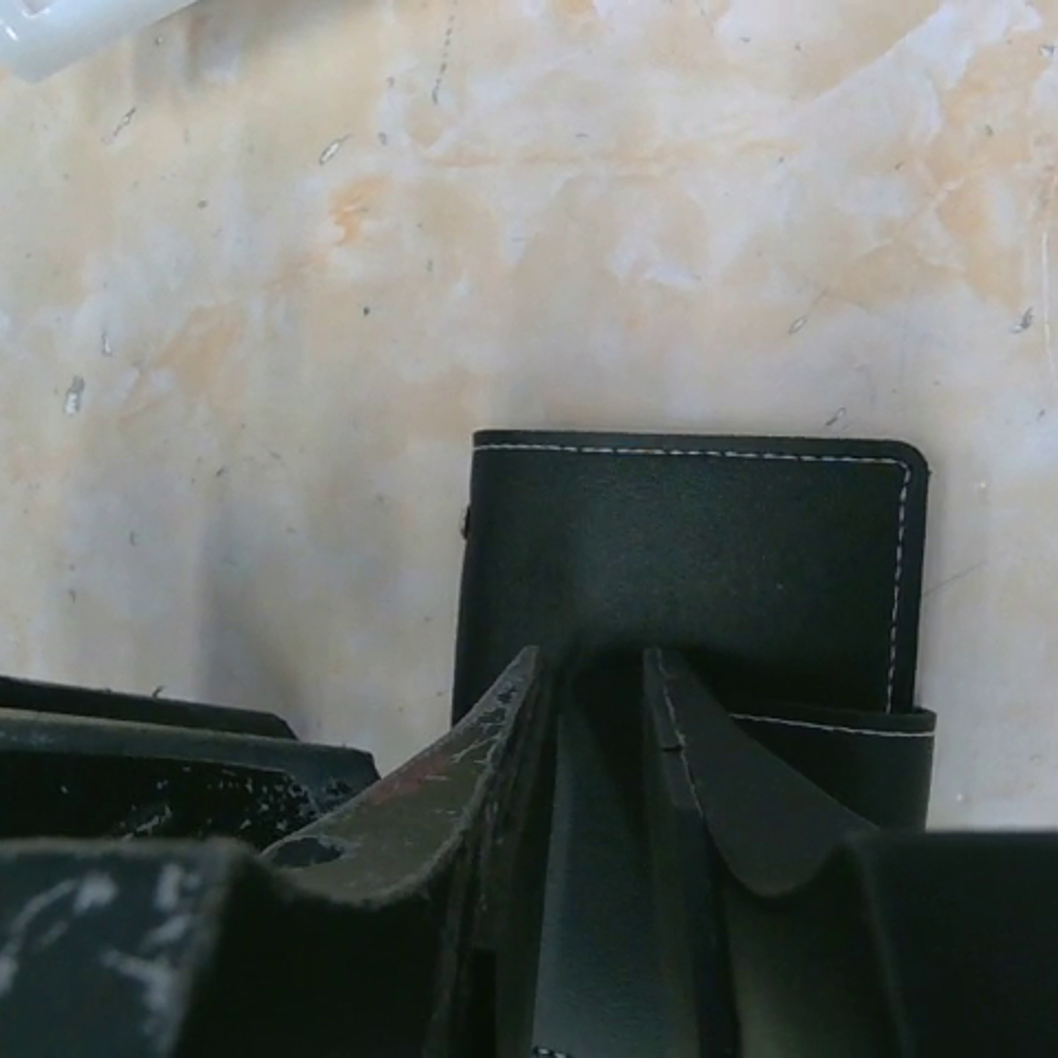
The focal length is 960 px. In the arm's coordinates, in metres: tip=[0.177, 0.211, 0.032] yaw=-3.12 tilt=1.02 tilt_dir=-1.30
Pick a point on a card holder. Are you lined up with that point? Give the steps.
Card holder: at (686, 541)
Where the gripper would land if lowered vertically: (633, 664)
Offset right in the image ≈ 0.009 m
Offset up in the image ≈ 0.021 m
Image right, in the arm's axes = (cos(yaw), sin(yaw)) = (cos(-3.12), sin(-3.12)) = (-1.000, -0.022)
Image up, in the arm's axes = (-sin(yaw), cos(yaw)) = (0.022, -1.000)
Move = offset right · image right + offset up · image up = 0.009 · (-1.000, -0.022) + 0.021 · (0.022, -1.000) = (-0.009, -0.021) m
Goal = tip + move = (0.177, 0.211) + (-0.009, -0.021) = (0.168, 0.190) m
Length of the move = √((-0.009)² + (-0.021)²) = 0.023 m
Lined up (within 0.02 m)? 0.023 ≥ 0.02, so no
